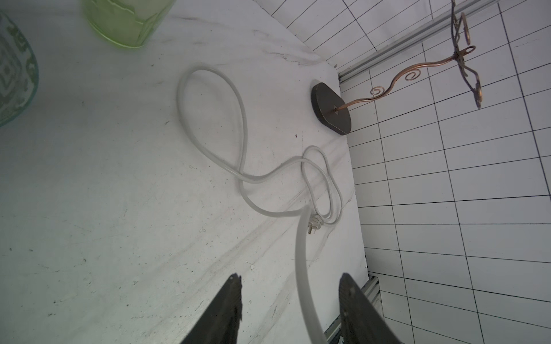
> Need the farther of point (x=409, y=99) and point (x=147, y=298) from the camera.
point (x=409, y=99)
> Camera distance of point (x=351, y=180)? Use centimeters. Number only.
67.1
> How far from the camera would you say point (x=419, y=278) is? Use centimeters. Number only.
59.0
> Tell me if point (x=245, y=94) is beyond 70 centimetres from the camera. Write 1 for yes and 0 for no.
0
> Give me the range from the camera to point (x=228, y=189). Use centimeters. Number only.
30.6
